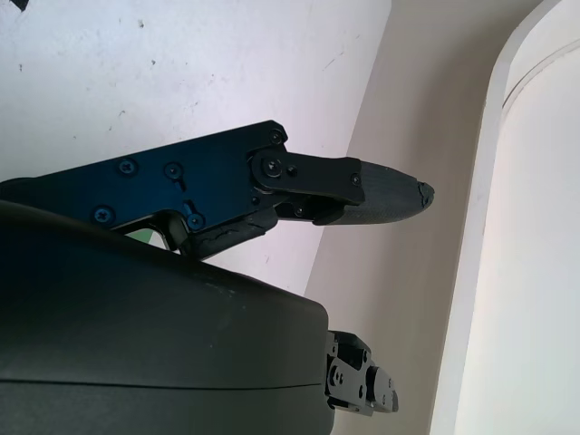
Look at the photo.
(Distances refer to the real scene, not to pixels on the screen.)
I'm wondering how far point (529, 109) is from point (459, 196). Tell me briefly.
Roughly 28.7 cm.
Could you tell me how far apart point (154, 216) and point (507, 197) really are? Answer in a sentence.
My estimate is 66.5 cm.
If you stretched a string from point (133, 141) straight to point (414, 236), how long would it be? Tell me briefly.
41.7 cm
